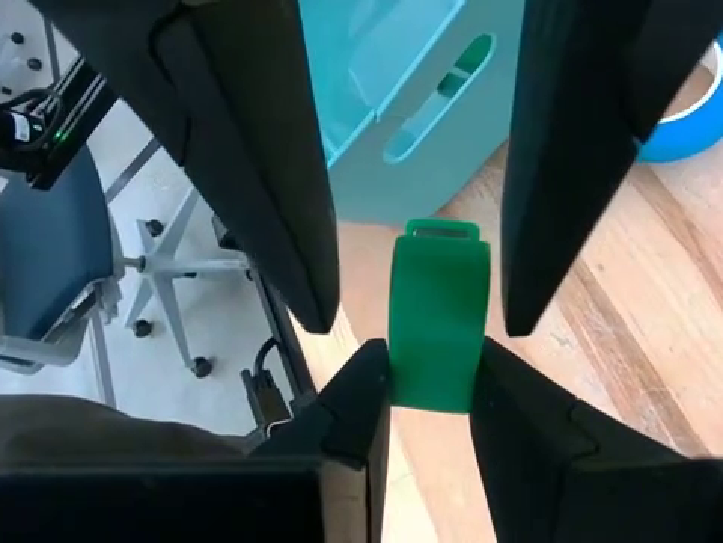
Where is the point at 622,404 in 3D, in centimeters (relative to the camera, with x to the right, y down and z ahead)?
(12.0, 6.1, 21.8)

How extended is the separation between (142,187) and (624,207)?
80.24 inches

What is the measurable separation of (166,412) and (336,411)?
175.2 centimetres

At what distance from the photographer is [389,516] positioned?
0.918ft

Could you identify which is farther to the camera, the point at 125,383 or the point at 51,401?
the point at 125,383

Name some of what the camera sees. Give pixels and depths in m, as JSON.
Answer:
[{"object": "small bright-green block", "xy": [434, 325], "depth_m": 0.091}]

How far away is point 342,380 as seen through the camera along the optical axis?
0.082 metres

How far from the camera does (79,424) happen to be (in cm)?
70.5

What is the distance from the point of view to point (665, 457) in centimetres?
5.6

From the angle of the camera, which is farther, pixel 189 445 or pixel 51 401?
pixel 189 445

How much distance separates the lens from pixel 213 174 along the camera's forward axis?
7.5cm

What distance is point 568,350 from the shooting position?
0.771 feet

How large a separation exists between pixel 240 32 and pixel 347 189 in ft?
0.449

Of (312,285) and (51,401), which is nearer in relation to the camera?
(312,285)

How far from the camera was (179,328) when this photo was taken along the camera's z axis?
1578 mm

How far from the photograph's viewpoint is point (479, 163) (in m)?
0.257

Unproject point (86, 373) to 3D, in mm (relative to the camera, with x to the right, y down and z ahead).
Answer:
(-1086, 403, 1961)

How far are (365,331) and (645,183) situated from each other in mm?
174
